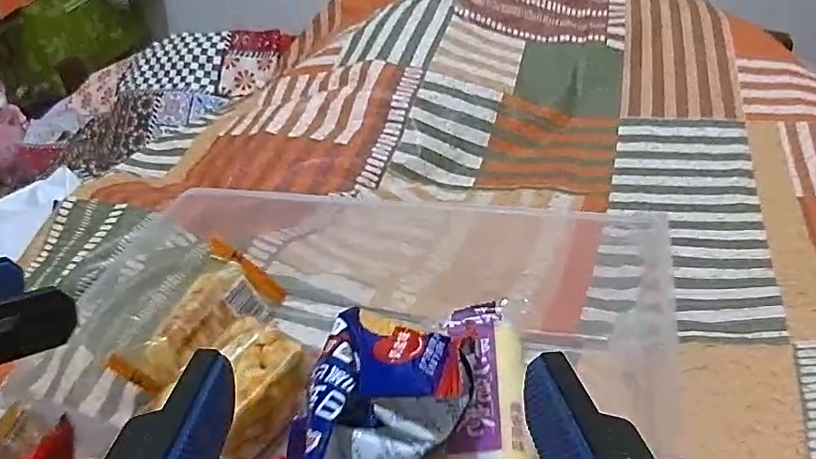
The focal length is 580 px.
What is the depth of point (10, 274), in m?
0.184
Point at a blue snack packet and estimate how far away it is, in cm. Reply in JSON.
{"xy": [388, 390], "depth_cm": 17.5}
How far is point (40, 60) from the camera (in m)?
1.334
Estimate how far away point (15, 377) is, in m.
0.300
